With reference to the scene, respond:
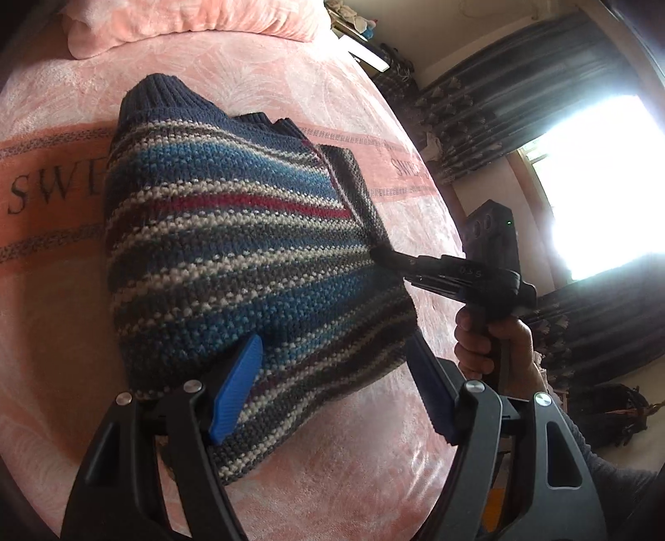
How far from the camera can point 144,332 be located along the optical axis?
0.088 metres

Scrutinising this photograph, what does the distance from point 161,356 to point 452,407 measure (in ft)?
0.384

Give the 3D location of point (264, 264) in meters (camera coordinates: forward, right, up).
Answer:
(0.140, -0.039, 0.005)

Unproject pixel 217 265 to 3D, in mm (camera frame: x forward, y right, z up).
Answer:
(114, -56, 4)

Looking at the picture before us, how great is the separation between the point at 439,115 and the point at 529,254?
1.501 metres

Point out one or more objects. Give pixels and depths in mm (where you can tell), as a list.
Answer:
- pillow [187, 21]
- pink bed [374, 478]: 213 mm

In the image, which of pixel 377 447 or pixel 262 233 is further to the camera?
pixel 377 447

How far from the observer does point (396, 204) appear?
0.435 m

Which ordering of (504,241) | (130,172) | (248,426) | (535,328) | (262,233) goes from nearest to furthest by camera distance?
(130,172) < (248,426) < (262,233) < (504,241) < (535,328)

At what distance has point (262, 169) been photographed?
16.2cm

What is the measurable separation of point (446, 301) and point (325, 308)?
344 millimetres

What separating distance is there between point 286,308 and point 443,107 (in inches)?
100.44

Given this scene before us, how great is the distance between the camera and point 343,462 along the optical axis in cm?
20.1

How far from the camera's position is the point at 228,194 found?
128 mm

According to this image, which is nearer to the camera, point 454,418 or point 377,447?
point 454,418

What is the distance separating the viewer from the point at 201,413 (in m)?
0.066

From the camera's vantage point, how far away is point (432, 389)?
0.085m

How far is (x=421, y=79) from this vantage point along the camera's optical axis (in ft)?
6.319
